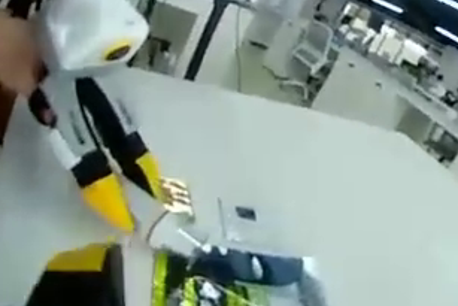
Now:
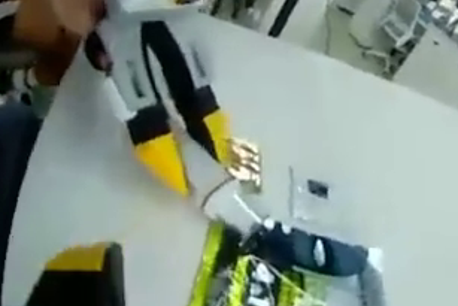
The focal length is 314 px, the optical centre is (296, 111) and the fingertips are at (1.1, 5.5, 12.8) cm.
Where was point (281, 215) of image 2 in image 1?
[216, 239]
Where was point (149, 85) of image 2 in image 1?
[89, 133]
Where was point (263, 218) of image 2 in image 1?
[202, 243]
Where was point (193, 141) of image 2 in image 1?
[130, 181]
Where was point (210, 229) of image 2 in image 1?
[156, 258]
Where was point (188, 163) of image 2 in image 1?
[130, 200]
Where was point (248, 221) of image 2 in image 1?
[190, 247]
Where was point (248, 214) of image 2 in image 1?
[189, 240]
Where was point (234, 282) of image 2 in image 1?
[186, 300]
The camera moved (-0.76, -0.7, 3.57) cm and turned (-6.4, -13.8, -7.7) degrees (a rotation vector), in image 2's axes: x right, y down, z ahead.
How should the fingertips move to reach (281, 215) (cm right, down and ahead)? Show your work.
Match in image 1: (216, 239)
Lens distortion: too large to triangulate
Depth by eye ≈ 25.8 cm
Right of the camera ≈ -1.3 cm
Down from the camera ≈ 8.9 cm
Offset = (right, down, depth) − fingertips = (-1.3, 8.9, 25.8) − (1.1, 5.5, 12.8) = (-2.4, 3.4, 13.0) cm
Between the fingers? no
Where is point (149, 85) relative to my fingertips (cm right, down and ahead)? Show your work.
Match in image 1: (89, 133)
Lens distortion: too large to triangulate
Depth by eye ≈ 19.1 cm
Right of the camera ≈ -9.7 cm
Down from the camera ≈ -1.7 cm
Offset = (right, down, depth) − fingertips = (-9.7, -1.7, 19.1) − (1.1, 5.5, 12.8) = (-10.8, -7.2, 6.3) cm
Between the fingers? no
